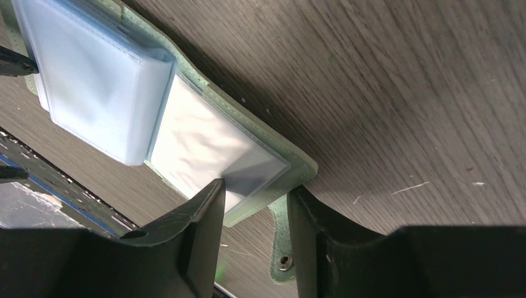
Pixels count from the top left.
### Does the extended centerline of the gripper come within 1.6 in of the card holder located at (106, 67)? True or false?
false

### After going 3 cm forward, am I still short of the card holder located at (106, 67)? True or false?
false

